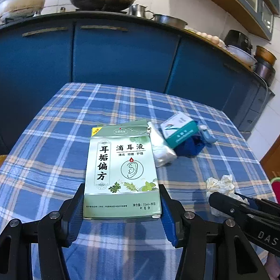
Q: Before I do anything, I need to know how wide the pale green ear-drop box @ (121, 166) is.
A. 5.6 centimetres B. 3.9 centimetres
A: A
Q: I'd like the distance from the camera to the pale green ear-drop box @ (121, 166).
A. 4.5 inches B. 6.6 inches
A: A
